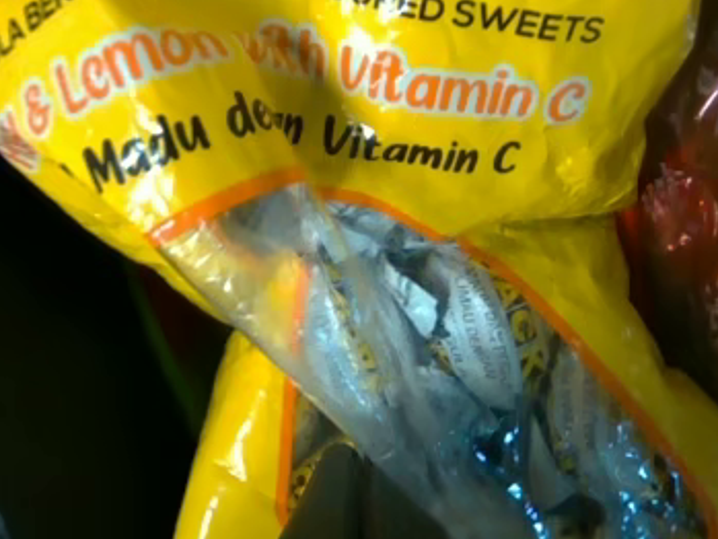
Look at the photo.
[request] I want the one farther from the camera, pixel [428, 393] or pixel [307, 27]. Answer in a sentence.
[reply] In terms of distance to the camera, between pixel [428, 393] and pixel [307, 27] the larger belongs to pixel [428, 393].
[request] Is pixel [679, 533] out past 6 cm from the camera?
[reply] Yes
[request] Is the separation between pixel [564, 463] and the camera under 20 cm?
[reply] Yes
